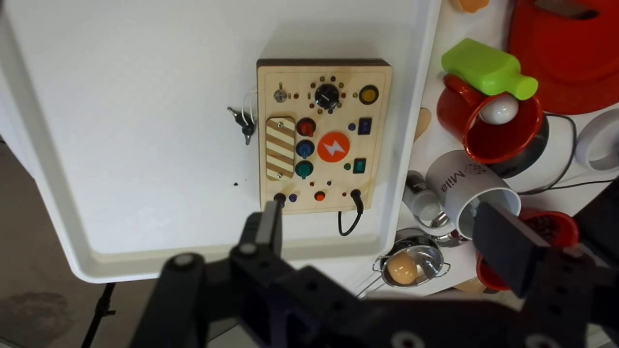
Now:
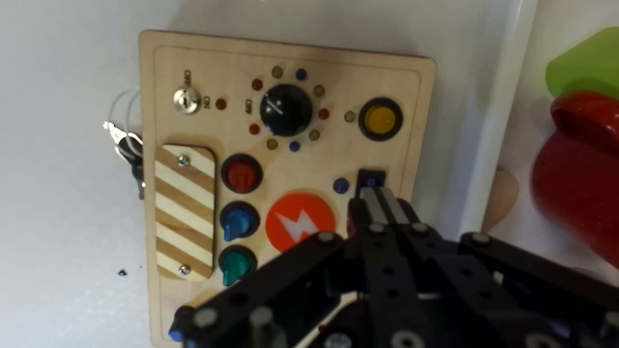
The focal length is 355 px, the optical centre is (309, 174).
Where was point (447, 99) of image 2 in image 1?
[396, 77]
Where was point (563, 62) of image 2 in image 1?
[447, 57]
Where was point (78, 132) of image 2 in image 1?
[212, 114]
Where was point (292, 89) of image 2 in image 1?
[329, 86]
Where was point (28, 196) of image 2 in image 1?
[184, 150]
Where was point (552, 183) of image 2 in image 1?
[445, 113]
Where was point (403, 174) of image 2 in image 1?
[379, 118]
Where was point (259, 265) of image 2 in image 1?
[314, 168]
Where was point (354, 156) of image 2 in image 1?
[357, 112]
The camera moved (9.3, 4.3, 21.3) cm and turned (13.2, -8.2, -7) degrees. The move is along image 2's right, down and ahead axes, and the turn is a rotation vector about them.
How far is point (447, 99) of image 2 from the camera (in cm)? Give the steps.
In image 1: (396, 77)
Lens distortion: small
Without the rotation = (396, 77) rotated by (-13.2, 8.2, 7) degrees = (455, 173)
Shift in y = 173 - 99 = 74 px
Pixels from centre = 173 - 174 = -1 px
Depth = (focal length * move down - pixels from centre * move ahead) / shift = (355 * 4.3 - (-1) * 21.3) / 74 = (1526.5 - (-21.3)) / 74 = 1547.8 / 74 = 20.9 cm
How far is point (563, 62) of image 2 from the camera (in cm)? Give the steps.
In image 1: (447, 57)
Lens distortion: small
Without the rotation = (447, 57) rotated by (-13.2, 8.2, 7) degrees = (511, 159)
Shift in y = 159 - 62 = 97 px
Pixels from centre = 159 - 174 = -15 px
Depth = (focal length * move down - pixels from centre * move ahead) / shift = (355 * 4.3 - (-15) * 21.3) / 97 = (1526.5 - (-319.5)) / 97 = 1846 / 97 = 19.0 cm
